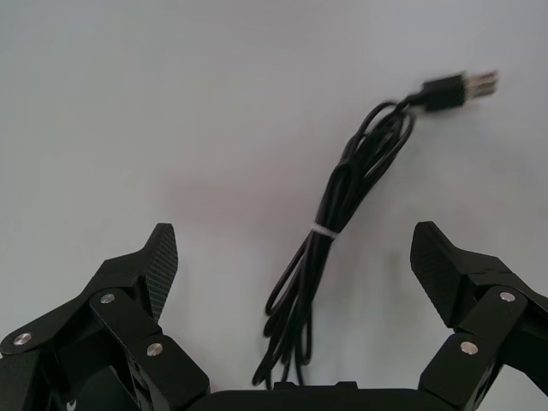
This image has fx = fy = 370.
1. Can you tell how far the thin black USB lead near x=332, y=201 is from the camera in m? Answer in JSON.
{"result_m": 0.172}
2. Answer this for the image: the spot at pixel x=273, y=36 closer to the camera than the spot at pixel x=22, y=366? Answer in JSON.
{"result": false}
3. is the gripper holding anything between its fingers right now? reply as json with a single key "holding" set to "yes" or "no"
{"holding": "no"}
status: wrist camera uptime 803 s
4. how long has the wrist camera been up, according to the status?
803 s
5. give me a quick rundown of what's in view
a black cable, folded up and held with a light-coloured tie, lies on a plain pale surface. its plug end points toward the upper right. the two black fingers of a gripper are open at the bottom left and bottom right.
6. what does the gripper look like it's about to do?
pick up a bundled cable
